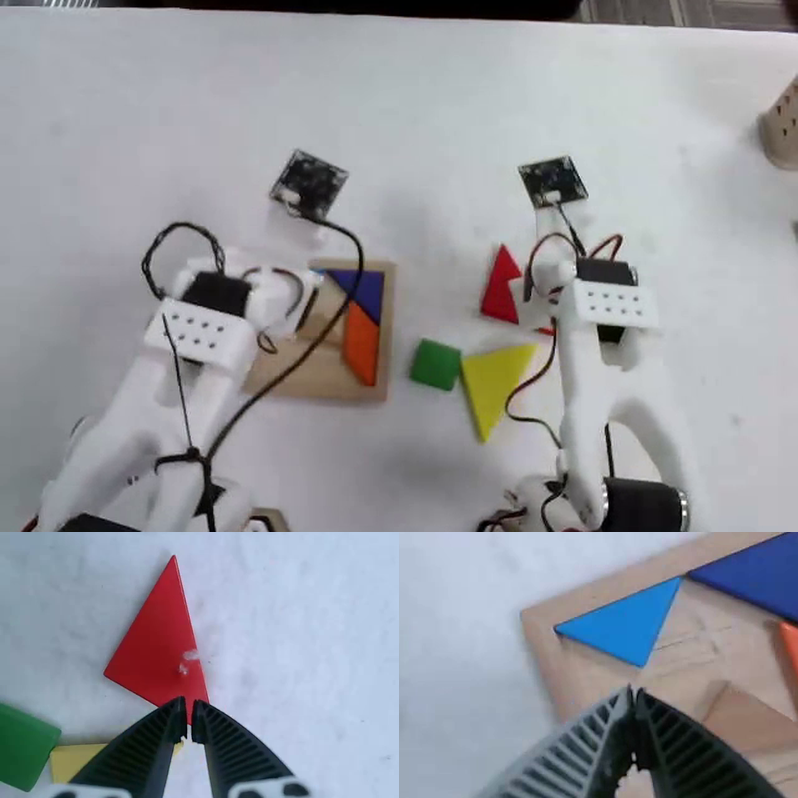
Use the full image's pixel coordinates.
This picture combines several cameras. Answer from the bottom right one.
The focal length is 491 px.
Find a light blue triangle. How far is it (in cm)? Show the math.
Position in the image: (624, 623)
Edge pixels: (616, 601), (643, 665)
Size in pixels = sqrt((643 - 616)^2 + (665 - 601)^2) = 69 px
Physical size: about 2.3 cm
Depth = focal length * physical size / size in pixels = 491 * 2.3 / 69 = 16.4 cm
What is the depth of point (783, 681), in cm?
16.6
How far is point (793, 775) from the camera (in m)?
0.17
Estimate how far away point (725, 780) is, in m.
0.09
